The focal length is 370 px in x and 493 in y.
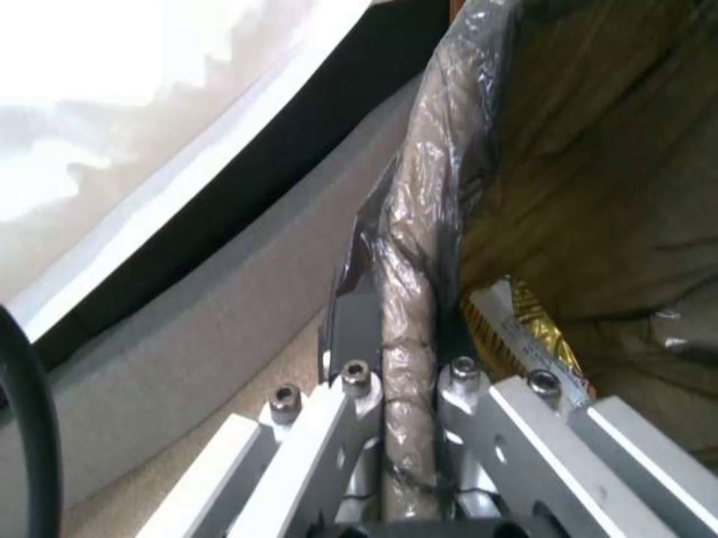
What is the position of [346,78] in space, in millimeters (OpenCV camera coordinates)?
(-15, -210, 523)

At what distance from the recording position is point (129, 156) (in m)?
0.304

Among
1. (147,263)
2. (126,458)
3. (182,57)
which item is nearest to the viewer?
(182,57)

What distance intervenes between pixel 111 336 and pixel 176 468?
19.4cm

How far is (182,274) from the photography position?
442 mm

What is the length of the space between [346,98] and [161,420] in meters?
0.422

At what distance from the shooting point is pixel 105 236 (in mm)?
315

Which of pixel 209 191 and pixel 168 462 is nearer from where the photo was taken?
pixel 209 191

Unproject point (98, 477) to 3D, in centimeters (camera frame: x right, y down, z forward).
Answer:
(-33.6, 19.6, 47.7)

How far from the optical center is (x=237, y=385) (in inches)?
22.17

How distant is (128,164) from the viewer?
1.004ft

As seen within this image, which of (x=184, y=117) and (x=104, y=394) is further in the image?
(x=104, y=394)

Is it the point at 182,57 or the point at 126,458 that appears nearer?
the point at 182,57

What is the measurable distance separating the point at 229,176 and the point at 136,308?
0.513ft

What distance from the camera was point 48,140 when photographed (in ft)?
0.861

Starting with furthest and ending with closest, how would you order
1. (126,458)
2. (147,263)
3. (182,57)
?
1. (126,458)
2. (147,263)
3. (182,57)

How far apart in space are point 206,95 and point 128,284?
18.5cm

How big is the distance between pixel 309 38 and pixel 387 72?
24.2cm

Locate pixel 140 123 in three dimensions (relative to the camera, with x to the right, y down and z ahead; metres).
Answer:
(-0.178, -0.093, 0.301)

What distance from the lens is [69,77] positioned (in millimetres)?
260

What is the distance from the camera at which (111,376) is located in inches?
16.30

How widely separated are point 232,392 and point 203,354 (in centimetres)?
9.5

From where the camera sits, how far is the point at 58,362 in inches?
15.82
